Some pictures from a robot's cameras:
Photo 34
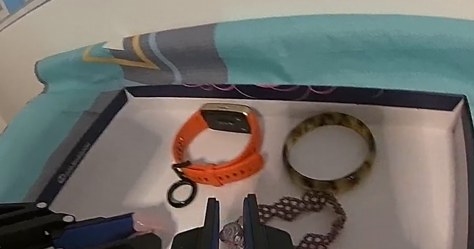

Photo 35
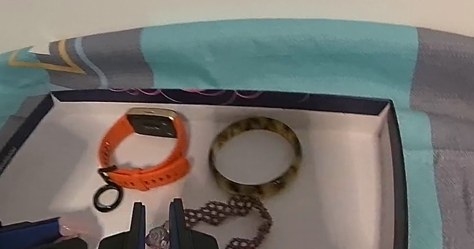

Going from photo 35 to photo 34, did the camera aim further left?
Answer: yes
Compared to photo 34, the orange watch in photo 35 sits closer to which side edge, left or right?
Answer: left
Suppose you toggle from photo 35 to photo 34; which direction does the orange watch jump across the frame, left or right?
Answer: right
